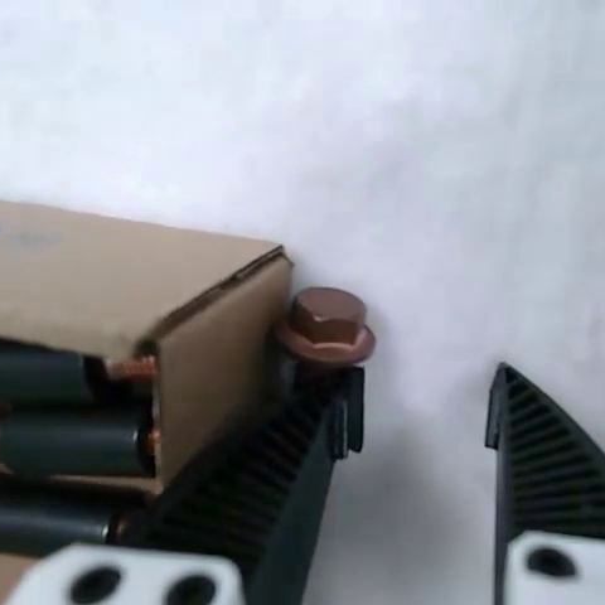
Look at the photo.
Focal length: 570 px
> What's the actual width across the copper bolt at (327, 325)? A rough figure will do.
2 centimeters.
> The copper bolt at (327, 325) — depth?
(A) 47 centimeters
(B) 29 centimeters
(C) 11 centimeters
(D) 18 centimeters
C
